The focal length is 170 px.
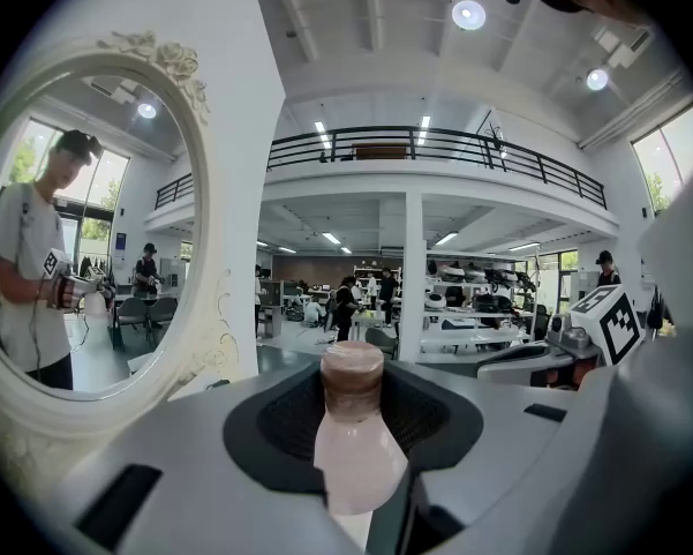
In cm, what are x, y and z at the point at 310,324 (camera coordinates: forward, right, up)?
(467.5, -99.5, -131.8)

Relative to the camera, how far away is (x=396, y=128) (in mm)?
2179

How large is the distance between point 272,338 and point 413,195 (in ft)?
12.01

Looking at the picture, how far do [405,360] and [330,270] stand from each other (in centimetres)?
419.3

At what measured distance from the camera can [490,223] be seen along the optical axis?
3.01 m

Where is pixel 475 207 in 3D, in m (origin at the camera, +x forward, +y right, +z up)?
(2.593, 2.329, 1.279)

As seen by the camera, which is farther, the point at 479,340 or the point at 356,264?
the point at 356,264

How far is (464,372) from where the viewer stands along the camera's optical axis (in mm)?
1804

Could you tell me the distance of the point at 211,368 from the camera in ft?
1.05

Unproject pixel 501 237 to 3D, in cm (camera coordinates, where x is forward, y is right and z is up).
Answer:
(371.6, 416.4, 110.3)

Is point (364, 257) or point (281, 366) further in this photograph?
point (364, 257)

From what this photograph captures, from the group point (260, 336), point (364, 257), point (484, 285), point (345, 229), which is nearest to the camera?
point (484, 285)

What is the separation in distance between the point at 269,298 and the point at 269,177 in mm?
2474

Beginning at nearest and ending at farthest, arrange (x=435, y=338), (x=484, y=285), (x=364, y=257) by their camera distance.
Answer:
(x=484, y=285)
(x=435, y=338)
(x=364, y=257)

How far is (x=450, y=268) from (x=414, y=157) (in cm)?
172.6

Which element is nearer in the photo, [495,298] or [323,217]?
[495,298]

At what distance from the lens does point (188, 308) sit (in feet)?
0.95

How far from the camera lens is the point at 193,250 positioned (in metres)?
0.31

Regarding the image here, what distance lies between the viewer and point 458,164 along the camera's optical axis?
73.11 inches

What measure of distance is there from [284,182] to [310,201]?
0.50m

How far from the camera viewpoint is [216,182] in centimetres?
32.9

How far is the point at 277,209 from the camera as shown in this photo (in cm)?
295.3

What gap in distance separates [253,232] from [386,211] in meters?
3.15
